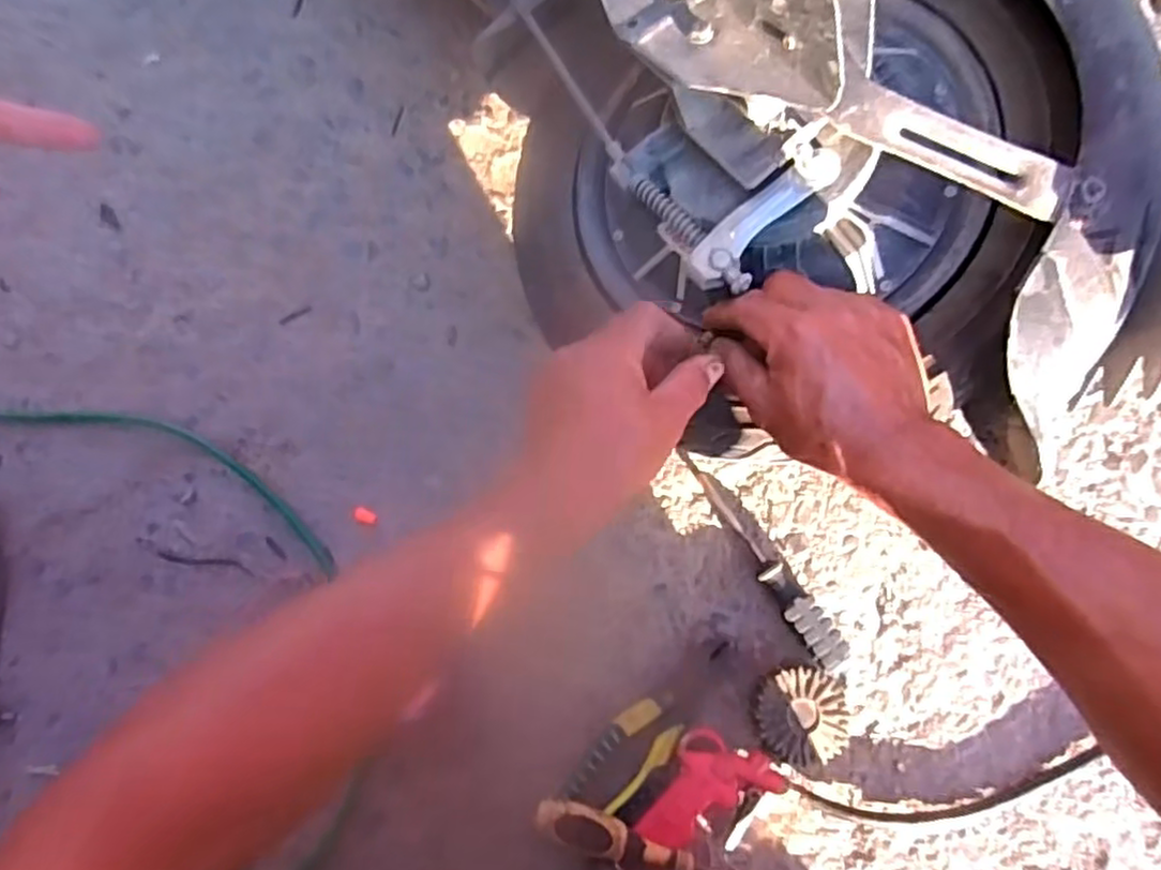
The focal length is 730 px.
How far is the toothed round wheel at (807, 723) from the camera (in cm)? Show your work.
Opposite edges: (801, 663), (801, 771)
Real size across the line of sight ≈ 8.3 cm
Apparent size = 771 − 663 = 108 px
Depth = focal length × real size / apparent size = 730 × 8.3 / 108 = 56.1 cm
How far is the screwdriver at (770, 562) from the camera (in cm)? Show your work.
Opposite edges: (679, 448), (841, 666)
Real size across the line of sight ≈ 22.3 cm
Apparent size = √((841 − 679)² + (666 − 448)²) = 272 px
Depth = focal length × real size / apparent size = 730 × 22.3 / 272 = 59.8 cm
